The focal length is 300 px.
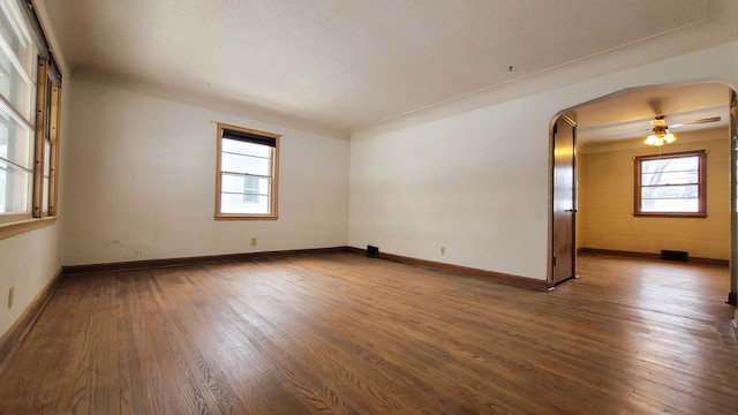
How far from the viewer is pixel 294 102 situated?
15.2ft

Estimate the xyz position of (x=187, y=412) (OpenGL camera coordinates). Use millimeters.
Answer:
(-778, -877, -1265)

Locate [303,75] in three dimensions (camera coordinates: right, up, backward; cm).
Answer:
(-82, 166, -370)

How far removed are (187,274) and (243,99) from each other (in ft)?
8.77

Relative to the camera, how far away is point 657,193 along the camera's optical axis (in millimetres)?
6324

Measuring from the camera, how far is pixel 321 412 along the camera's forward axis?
1279 millimetres

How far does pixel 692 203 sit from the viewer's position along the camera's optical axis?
233 inches

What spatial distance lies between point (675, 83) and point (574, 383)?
2979mm

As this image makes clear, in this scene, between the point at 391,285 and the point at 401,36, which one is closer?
the point at 401,36

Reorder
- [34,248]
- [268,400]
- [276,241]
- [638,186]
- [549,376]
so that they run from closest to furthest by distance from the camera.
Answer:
[268,400] → [549,376] → [34,248] → [276,241] → [638,186]

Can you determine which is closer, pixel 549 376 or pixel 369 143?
pixel 549 376

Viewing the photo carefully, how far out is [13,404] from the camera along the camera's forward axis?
1299 mm

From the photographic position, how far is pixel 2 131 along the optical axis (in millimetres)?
1839

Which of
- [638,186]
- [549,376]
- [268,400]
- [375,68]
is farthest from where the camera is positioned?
[638,186]

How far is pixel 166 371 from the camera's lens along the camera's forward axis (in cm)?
158

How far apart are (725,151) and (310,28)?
7.87 metres

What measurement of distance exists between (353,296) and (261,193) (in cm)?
310

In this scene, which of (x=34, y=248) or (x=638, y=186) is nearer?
(x=34, y=248)

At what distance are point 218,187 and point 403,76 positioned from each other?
3280 millimetres

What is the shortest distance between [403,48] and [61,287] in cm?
437

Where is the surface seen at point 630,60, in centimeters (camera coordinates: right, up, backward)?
(262, 147, -296)

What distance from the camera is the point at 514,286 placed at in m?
3.66

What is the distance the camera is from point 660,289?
11.8ft
